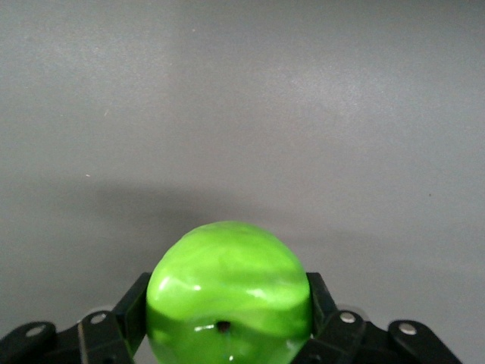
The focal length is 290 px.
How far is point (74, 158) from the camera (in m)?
0.290
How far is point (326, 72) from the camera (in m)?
0.274
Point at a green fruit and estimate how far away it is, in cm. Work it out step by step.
Location: (228, 293)
Endpoints: (147, 292), (309, 292)
Span in the image = 309 − 147 = 162 px
Actual span ≈ 7.2 cm
Depth = focal length × actual span / span in the image = 290 × 7.2 / 162 = 12.9 cm
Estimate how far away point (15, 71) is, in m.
0.278
